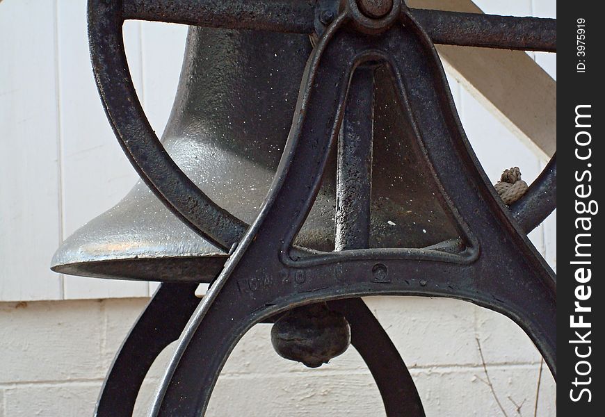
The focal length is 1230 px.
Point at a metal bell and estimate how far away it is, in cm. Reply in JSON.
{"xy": [246, 163], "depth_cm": 169.4}
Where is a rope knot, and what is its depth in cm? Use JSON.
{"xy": [511, 185], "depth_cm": 161.7}
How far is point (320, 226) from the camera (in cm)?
158.5
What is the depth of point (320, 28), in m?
1.46
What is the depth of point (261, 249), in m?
1.40
